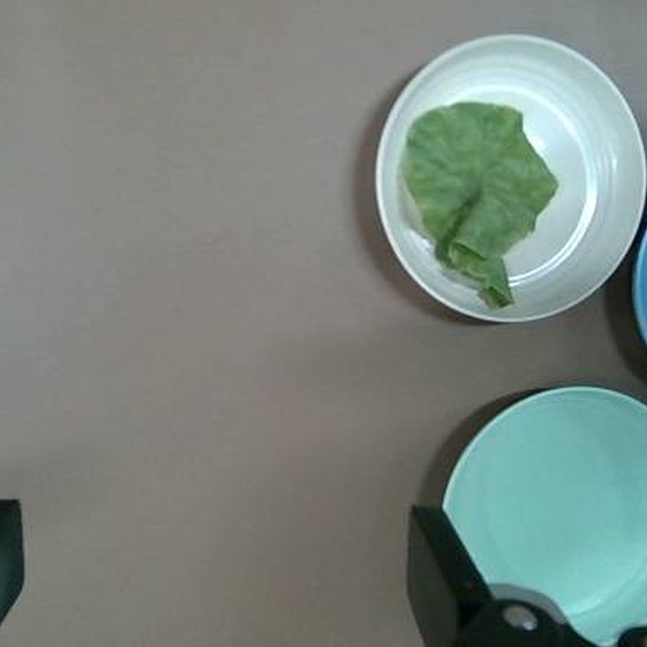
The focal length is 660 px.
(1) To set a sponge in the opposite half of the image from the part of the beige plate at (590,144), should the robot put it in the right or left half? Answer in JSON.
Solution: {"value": "left"}
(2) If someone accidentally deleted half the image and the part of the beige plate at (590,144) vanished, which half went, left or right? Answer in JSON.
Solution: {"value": "right"}
